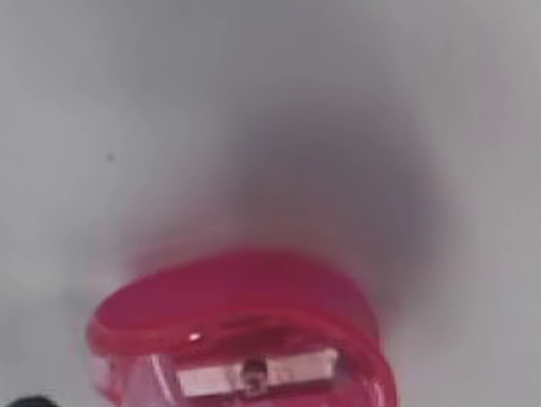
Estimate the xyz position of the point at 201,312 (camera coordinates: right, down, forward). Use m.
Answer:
(-0.009, 0.014, 0.126)

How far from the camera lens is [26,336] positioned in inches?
5.61

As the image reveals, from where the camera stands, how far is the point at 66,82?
12.8 cm

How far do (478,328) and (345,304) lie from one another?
0.028 m

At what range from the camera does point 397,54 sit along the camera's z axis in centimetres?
12.9

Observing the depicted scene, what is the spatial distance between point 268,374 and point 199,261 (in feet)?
0.060

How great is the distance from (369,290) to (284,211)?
1.8cm

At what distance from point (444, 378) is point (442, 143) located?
0.127 feet

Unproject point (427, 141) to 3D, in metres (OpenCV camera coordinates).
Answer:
(0.022, -0.008, 0.134)

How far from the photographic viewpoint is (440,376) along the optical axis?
0.150 metres

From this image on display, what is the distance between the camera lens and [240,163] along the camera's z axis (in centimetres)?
13.4

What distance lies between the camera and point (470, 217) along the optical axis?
0.458ft

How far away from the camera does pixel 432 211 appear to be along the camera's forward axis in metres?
0.139

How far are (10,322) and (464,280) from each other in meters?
0.066

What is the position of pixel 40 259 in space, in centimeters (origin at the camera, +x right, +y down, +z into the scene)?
(-3.2, 0.8, 13.7)

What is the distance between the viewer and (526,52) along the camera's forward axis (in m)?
0.130

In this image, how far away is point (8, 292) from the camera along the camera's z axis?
139 millimetres
